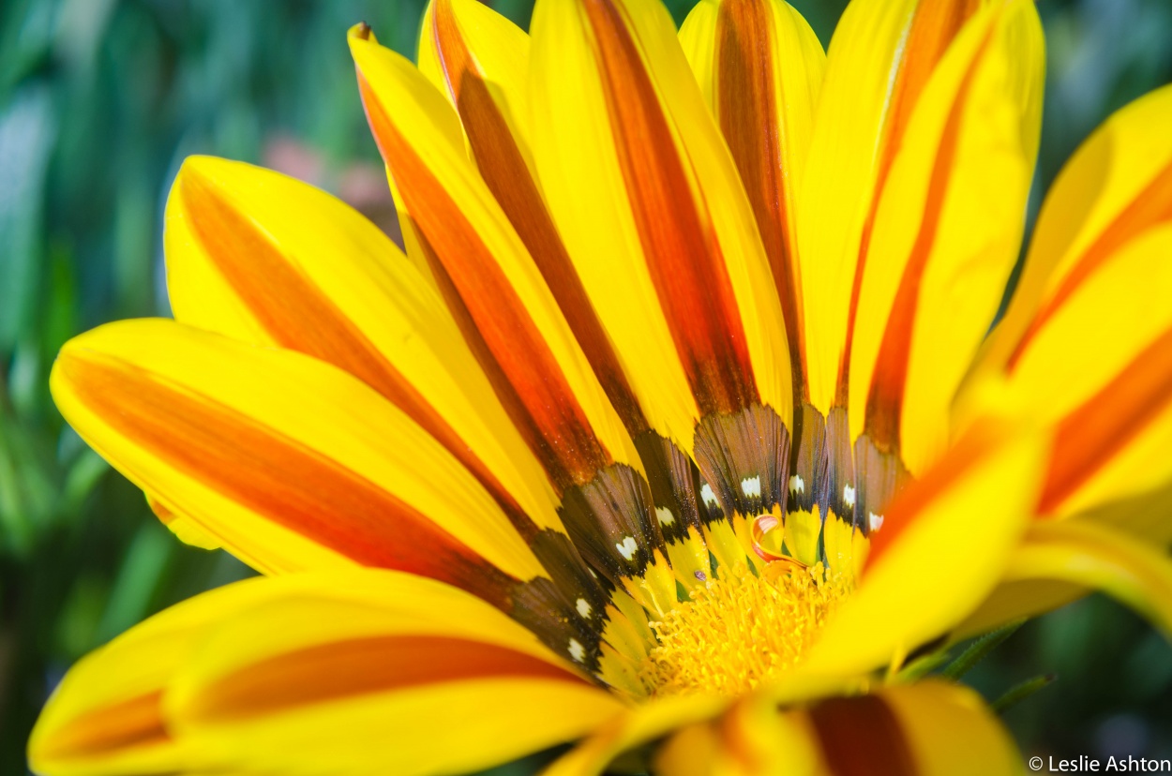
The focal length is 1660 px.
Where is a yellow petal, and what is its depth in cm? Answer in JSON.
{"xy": [299, 466], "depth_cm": 8.9}
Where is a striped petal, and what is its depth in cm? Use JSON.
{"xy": [515, 328], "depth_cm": 10.0}
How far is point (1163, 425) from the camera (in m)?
0.07
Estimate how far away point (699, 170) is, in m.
0.10
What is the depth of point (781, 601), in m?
0.10
